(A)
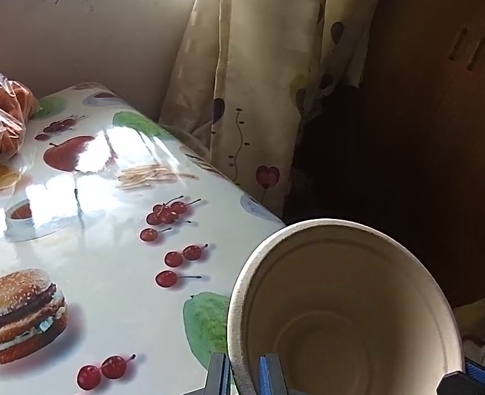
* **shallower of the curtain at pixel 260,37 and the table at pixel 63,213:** The table
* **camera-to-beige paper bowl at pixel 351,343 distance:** 0.176m
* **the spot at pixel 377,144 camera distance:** 0.919m
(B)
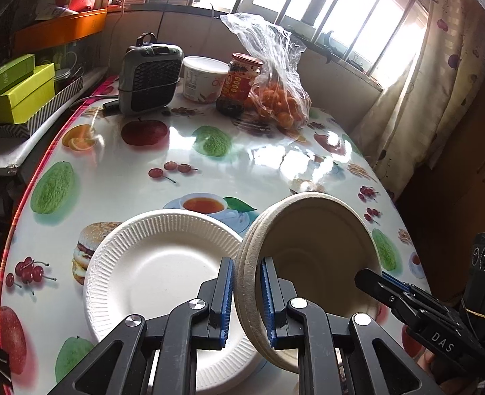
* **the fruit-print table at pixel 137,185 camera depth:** 0.243m
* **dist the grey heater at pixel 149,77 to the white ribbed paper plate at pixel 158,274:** 0.301m
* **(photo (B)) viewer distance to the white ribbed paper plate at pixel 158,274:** 0.171m
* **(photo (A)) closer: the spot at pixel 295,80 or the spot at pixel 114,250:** The spot at pixel 114,250
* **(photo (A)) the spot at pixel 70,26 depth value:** 0.537m
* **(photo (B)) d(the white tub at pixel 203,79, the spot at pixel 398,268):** 0.543m
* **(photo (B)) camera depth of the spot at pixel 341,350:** 0.059m
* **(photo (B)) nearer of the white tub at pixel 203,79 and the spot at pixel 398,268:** The spot at pixel 398,268
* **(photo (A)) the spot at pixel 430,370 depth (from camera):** 0.148m
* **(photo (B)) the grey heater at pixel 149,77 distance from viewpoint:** 0.280m
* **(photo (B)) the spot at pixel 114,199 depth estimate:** 0.219m
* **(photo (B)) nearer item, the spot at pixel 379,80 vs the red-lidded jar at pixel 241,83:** The red-lidded jar at pixel 241,83
